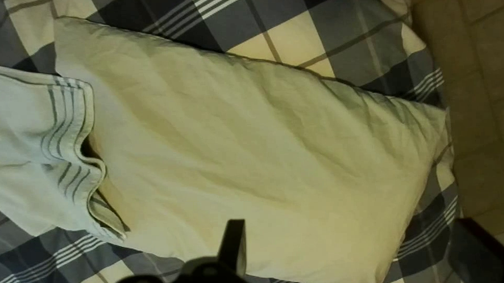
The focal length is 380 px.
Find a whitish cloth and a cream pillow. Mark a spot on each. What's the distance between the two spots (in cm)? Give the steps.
Whitish cloth: at (18, 117), depth ≈ 70.3 cm
Cream pillow: at (233, 138), depth ≈ 65.3 cm
Difference in the image plane ≈ 40.4 cm
Depth difference = 70.3 − 65.3 = 5.0 cm
Distance = √(difference in the image plane² + depth difference²) = √(40.4² + 5.0²) = 40.7 cm
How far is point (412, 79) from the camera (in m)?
0.742
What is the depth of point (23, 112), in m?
0.695
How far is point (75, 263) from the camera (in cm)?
90.7
